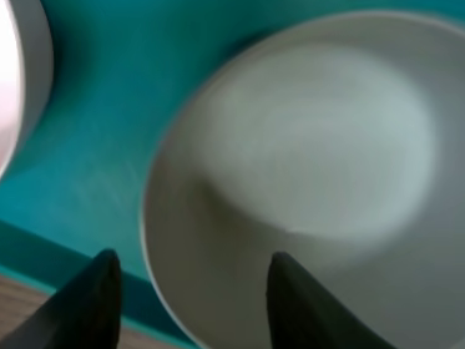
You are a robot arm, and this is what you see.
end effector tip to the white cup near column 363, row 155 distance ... 9.0 cm.
